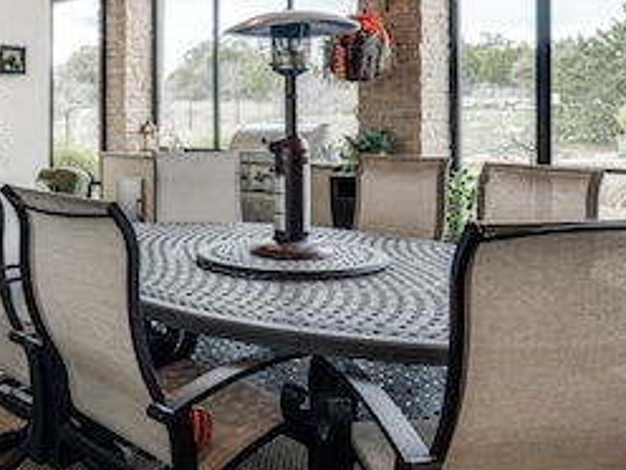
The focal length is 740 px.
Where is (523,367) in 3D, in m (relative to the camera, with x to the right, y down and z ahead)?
(0.35, 0.22, 1.41)

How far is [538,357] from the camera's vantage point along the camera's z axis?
1410 millimetres

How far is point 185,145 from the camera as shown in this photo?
7.50m

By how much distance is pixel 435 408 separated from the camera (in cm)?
313

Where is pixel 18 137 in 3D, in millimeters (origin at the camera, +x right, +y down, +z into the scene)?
(-2919, -950, 6892)

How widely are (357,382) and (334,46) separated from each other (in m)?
3.97

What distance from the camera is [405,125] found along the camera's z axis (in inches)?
213

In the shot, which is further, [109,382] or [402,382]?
[402,382]

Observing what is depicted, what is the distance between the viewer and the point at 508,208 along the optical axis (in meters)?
3.10

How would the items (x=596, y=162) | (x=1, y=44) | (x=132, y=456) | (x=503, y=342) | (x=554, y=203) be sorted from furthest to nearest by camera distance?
(x=1, y=44) → (x=596, y=162) → (x=554, y=203) → (x=132, y=456) → (x=503, y=342)

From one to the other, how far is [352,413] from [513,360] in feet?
1.73

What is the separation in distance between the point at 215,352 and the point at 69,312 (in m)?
1.81

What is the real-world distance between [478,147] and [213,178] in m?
2.56

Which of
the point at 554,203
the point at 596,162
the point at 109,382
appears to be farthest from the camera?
the point at 596,162

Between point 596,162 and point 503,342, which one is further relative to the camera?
point 596,162

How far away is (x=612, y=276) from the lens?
140 cm

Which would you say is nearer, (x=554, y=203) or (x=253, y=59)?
(x=554, y=203)

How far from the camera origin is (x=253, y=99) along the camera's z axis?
701cm

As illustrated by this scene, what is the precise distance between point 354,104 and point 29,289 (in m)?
4.54

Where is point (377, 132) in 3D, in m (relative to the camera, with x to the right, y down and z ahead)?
(0.44, -0.77, 5.49)

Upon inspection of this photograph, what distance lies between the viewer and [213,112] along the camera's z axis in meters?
7.30

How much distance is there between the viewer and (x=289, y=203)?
2576 mm

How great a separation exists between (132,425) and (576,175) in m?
1.92
